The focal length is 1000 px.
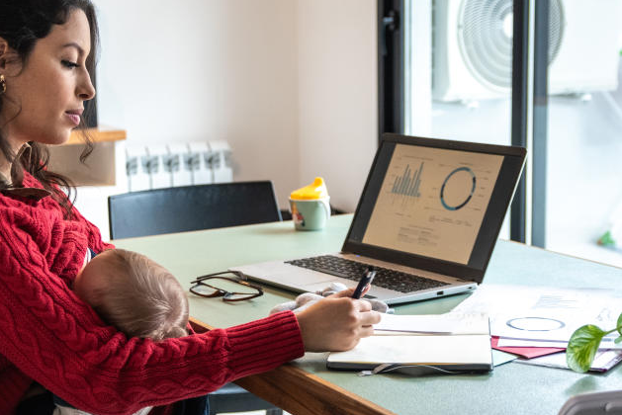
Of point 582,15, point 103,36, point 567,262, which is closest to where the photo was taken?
point 567,262

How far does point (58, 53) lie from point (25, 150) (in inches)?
13.0

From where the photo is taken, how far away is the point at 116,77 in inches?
152

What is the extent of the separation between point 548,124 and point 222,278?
1.86 m

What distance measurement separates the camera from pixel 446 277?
1.61 metres

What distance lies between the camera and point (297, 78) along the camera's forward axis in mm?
4240

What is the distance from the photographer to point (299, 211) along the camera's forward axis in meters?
2.10

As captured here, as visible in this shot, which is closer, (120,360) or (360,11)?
(120,360)

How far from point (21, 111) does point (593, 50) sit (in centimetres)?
222

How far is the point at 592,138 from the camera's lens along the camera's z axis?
316 cm

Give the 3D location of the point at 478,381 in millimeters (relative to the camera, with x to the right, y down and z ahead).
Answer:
(189, 197, 1135)

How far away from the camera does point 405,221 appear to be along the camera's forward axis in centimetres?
173

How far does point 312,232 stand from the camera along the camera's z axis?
2.08 metres

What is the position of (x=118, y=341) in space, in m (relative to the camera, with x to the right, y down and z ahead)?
(-0.22, 0.15, 1.14)

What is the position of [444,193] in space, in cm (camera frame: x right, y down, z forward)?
(23, -2, 169)

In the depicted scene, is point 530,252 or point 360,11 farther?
point 360,11

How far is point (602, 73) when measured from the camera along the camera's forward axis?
311cm

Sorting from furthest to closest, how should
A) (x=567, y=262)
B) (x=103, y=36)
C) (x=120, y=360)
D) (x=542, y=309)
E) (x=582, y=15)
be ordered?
(x=103, y=36) → (x=582, y=15) → (x=567, y=262) → (x=542, y=309) → (x=120, y=360)

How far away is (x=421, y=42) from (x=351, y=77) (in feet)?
1.12

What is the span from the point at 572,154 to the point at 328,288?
1.95 m

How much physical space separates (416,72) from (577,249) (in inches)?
36.2

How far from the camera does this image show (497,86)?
11.2ft

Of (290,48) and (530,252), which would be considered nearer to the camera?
(530,252)
